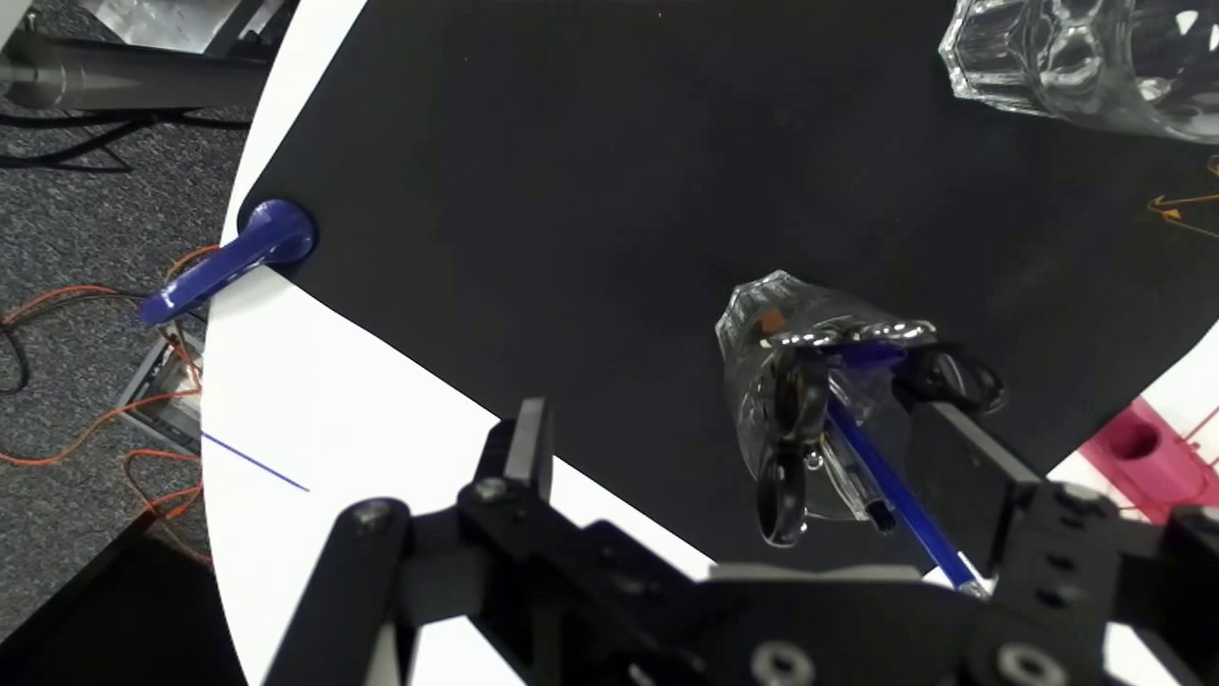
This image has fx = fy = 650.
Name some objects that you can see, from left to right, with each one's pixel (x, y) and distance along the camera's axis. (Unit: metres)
1. blue clamp: [275, 232]; 0.305 m
2. black mat: [564, 203]; 0.317 m
3. pink plastic object: [1145, 459]; 0.352 m
4. clear glass cup: [1146, 67]; 0.257 m

